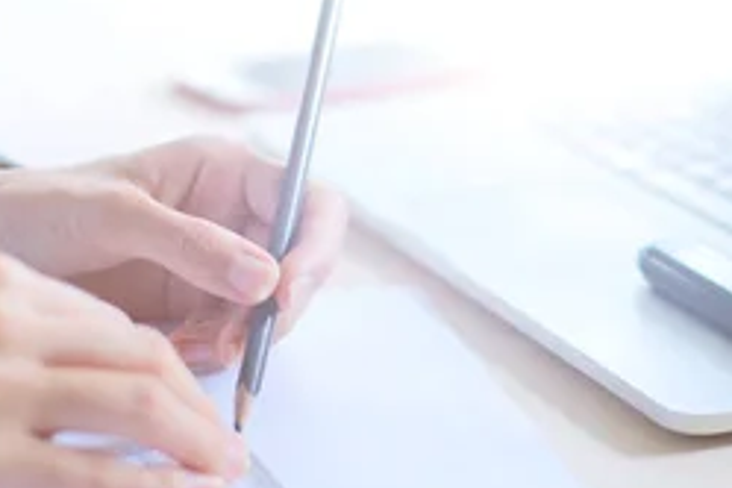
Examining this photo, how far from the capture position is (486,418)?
81 cm

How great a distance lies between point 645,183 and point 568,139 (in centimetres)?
8

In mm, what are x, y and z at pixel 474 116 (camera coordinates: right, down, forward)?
(62, -73, 1176)

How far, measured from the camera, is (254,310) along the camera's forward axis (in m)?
0.84

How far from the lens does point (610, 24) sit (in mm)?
1437

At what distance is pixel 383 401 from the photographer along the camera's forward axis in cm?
83

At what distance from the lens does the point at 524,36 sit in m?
1.38

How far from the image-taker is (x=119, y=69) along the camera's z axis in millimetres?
1277

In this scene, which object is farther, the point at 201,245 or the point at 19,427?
the point at 201,245

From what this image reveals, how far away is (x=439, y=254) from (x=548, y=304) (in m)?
0.08

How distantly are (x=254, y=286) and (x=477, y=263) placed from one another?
16cm

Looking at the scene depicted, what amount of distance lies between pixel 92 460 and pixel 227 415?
11 centimetres

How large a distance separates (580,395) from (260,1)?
673 mm

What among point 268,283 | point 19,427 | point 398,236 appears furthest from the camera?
point 398,236

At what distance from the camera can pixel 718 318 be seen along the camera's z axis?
2.84 feet

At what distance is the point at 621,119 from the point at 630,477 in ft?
1.44

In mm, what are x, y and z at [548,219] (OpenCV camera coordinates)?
(90, -12, 1016)

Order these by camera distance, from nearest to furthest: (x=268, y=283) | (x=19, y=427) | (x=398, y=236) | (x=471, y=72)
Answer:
(x=19, y=427), (x=268, y=283), (x=398, y=236), (x=471, y=72)

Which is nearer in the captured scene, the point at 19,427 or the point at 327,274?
the point at 19,427

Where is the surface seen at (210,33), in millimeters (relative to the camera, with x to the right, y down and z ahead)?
(-100, -136, 1359)

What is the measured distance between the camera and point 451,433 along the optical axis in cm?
80

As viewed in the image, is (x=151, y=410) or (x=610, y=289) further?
(x=610, y=289)

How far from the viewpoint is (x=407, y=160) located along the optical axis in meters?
1.10
